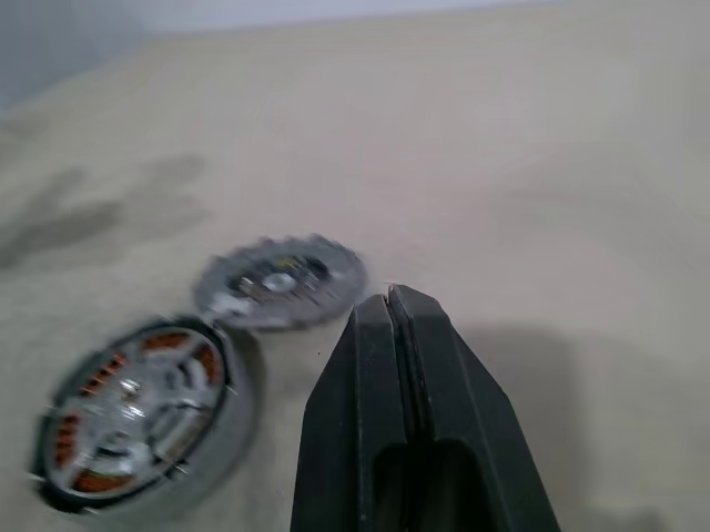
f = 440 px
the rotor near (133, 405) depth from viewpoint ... 17 cm
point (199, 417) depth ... 16 cm
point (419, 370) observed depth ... 7 cm
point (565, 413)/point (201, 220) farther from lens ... point (201, 220)
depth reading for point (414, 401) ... 7 cm
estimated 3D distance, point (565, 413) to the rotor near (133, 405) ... 16 cm
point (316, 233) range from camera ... 24 cm
